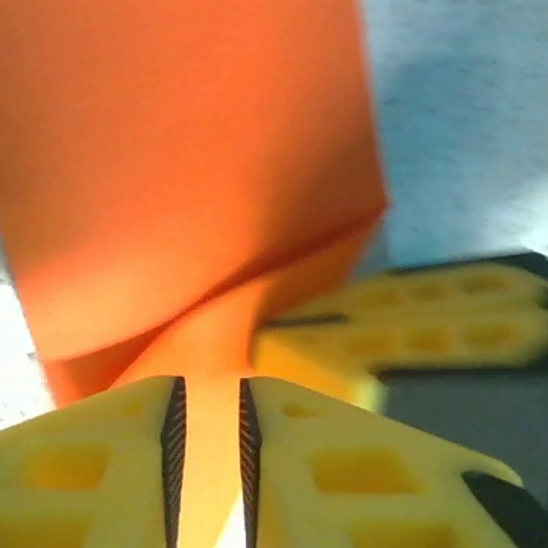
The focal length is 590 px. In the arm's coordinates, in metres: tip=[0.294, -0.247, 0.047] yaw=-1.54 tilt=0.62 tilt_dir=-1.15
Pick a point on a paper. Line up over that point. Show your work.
Paper: pixel (146, 82)
Going straight down, the gripper lands at: (109, 308)
Gap right in the picture ≈ 0.009 m
Gap up in the picture ≈ 0.047 m
Picture right, in the arm's axes = (cos(yaw), sin(yaw)) = (cos(-1.54), sin(-1.54)) = (0.031, -1.000)
Picture up, in the arm's axes = (-sin(yaw), cos(yaw)) = (1.000, 0.031)
Move = gap right · picture right + gap up · picture up = 0.009 · (0.031, -1.000) + 0.047 · (1.000, 0.031) = (0.047, -0.008) m
Goal = tip + move = (0.294, -0.247) + (0.047, -0.008) = (0.341, -0.255) m
Length of the move = √(0.047² + (-0.008)²) = 0.048 m
Already lined up (within 0.02 m)? 0.048 ≥ 0.02, so no
